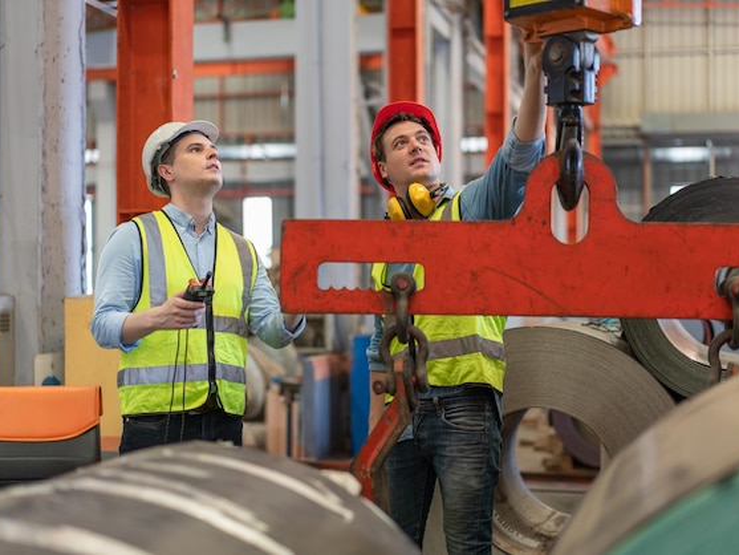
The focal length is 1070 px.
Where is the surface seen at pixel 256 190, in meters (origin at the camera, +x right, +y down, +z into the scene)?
(-2.15, -1.65, 20.44)

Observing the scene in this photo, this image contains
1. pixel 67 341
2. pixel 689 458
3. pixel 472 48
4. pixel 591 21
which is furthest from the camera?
pixel 472 48

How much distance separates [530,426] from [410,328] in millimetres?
7371

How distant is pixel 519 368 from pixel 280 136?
55.0ft

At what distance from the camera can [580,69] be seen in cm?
201

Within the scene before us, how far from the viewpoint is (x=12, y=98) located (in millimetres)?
5379

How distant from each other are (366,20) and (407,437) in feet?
39.2

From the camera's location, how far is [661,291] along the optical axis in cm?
196

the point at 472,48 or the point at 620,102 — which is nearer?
the point at 472,48

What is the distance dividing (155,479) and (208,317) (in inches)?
59.4

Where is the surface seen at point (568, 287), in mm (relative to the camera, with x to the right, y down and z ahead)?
(365, 18, 1971)

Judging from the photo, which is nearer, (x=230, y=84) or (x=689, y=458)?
(x=689, y=458)

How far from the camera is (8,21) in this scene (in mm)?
5402

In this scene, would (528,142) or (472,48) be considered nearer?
(528,142)

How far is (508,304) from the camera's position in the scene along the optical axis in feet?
6.51

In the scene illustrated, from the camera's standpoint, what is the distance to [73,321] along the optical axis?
520cm

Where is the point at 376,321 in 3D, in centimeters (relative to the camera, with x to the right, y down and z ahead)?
(2, 12, 296)

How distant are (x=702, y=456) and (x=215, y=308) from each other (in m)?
1.91

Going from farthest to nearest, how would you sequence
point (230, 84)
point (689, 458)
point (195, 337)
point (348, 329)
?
point (230, 84) → point (348, 329) → point (195, 337) → point (689, 458)

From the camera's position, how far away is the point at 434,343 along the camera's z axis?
2.79 m

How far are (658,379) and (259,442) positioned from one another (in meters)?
4.97

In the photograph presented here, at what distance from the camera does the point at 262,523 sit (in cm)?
145

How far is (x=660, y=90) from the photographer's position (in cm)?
2120
